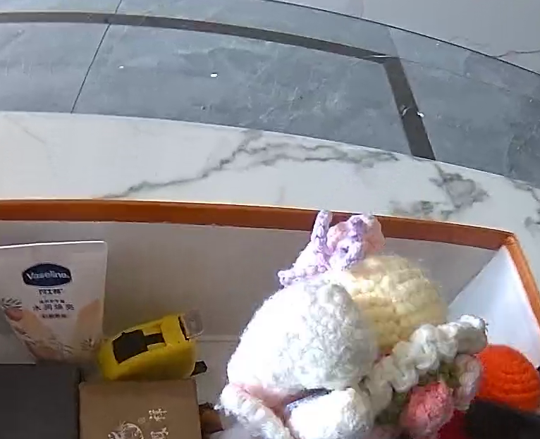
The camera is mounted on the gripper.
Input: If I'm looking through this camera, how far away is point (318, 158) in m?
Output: I'd say 0.44 meters.
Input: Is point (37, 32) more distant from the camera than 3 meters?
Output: No.
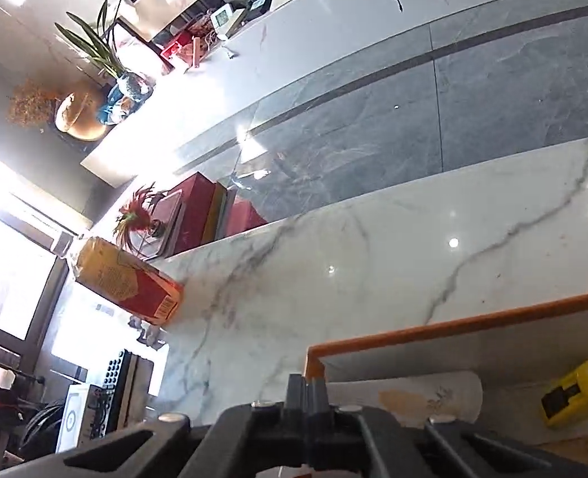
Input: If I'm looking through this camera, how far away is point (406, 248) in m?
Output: I'd say 0.36 meters.
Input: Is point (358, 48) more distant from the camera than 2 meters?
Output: No.
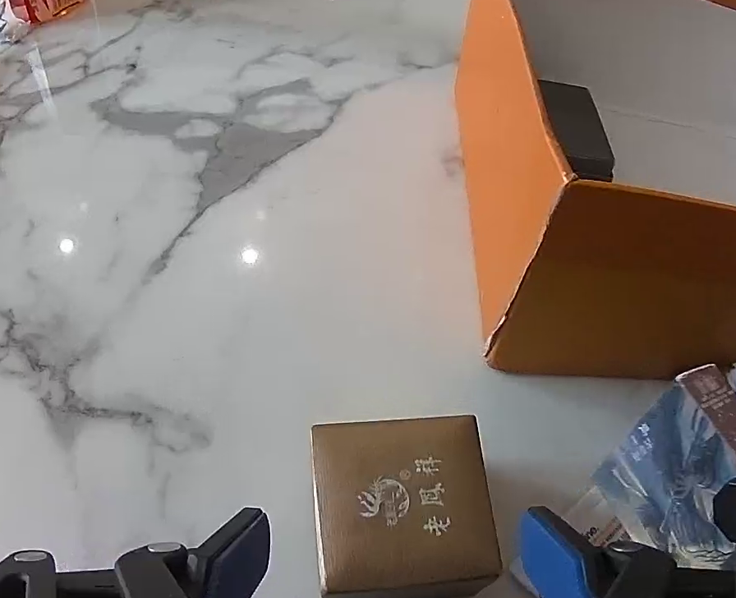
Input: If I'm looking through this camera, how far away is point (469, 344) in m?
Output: I'd say 0.28 meters.
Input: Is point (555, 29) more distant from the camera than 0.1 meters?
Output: Yes.
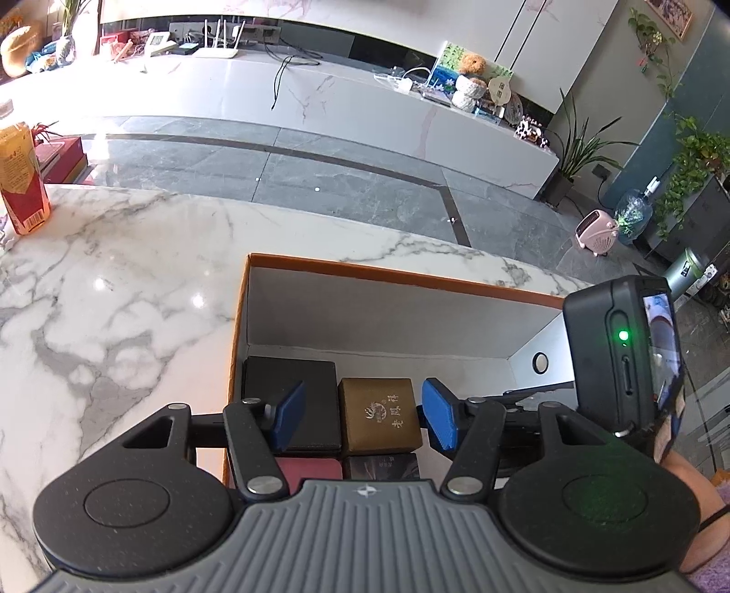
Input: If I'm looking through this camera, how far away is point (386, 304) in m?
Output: I'd say 0.27 meters.
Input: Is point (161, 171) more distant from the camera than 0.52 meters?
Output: Yes.
